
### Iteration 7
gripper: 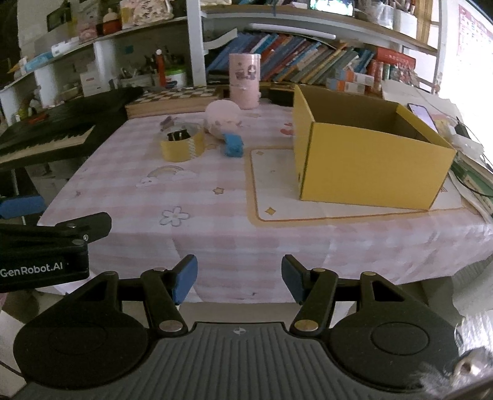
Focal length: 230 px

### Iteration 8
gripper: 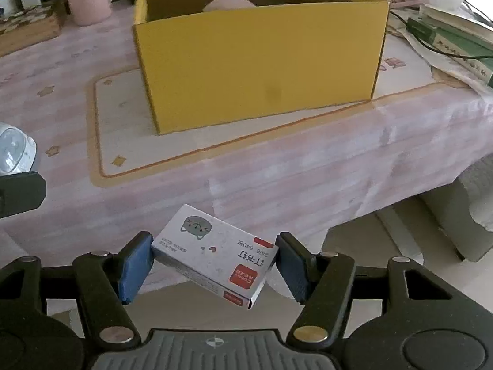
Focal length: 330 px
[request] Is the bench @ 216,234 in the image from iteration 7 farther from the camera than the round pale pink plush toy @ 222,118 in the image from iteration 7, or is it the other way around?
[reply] the round pale pink plush toy
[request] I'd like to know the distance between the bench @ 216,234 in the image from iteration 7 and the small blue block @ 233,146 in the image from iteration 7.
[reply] 0.180 m
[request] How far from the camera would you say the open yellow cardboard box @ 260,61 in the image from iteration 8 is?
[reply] 0.281 m
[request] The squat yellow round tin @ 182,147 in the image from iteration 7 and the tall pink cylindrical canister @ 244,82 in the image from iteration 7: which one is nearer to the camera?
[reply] the squat yellow round tin
